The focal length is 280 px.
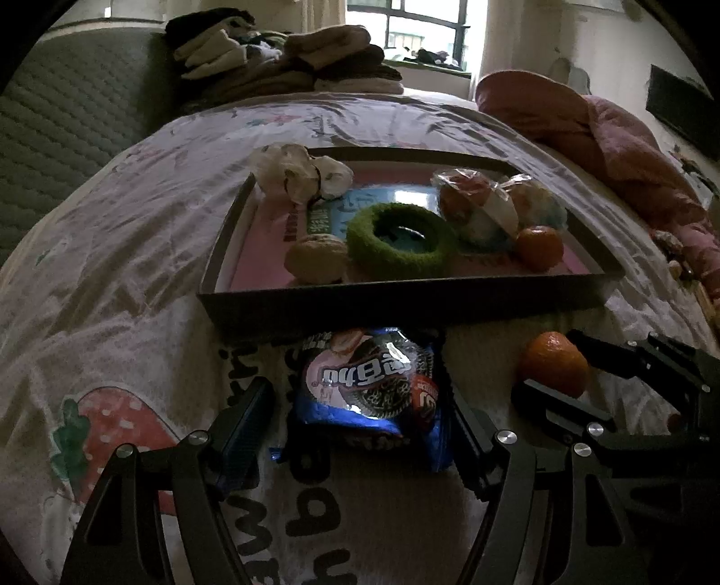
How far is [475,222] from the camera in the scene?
170 millimetres

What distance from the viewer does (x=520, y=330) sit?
149mm

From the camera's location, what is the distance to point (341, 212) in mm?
225

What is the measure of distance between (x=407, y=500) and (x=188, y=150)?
1.785ft

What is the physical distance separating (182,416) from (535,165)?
609 millimetres

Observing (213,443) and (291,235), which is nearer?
(213,443)

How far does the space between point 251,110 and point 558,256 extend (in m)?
0.736

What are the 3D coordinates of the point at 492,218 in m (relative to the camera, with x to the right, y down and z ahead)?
(0.092, -0.061, 0.164)

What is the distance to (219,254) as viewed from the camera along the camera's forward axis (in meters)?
0.148

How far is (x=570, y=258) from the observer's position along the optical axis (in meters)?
0.195

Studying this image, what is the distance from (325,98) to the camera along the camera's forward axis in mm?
633

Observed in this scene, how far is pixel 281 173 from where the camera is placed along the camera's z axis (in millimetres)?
196

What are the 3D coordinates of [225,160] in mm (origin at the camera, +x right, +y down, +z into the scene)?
(-180, -205, 315)

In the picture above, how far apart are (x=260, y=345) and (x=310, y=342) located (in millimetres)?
38

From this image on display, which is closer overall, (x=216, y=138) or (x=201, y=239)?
(x=201, y=239)

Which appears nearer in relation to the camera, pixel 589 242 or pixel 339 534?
pixel 339 534

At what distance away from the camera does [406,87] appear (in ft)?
6.799

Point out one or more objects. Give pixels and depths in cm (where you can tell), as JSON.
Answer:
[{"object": "dark tray", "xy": [405, 302], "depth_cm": 13.1}, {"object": "blue cookie packet", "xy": [369, 396], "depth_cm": 9.4}, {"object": "pink pillow", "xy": [585, 126]}]
